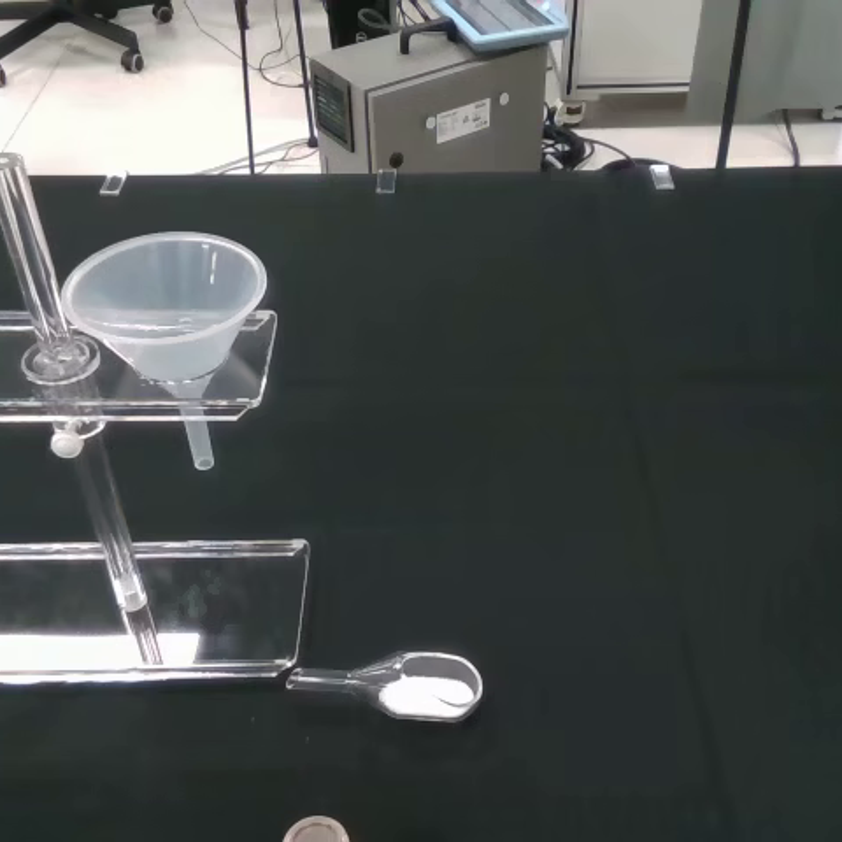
Estimate the distance that separates the grey box at [418, 104] and the funnel at [165, 307]. (Unit: m)
Answer: 1.344
Give your best guess for how wide the funnel is. (Unit: m)
Answer: 0.077
Range to the funnel in m?
Answer: 0.517
What distance separates the grey box from the camera in m?
Answer: 1.774
